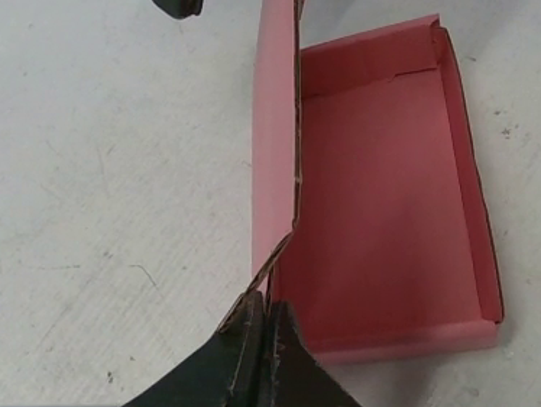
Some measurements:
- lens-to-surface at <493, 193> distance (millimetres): 216
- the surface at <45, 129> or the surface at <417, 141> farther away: surface at <45, 129>
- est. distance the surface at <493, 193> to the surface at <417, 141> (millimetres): 38
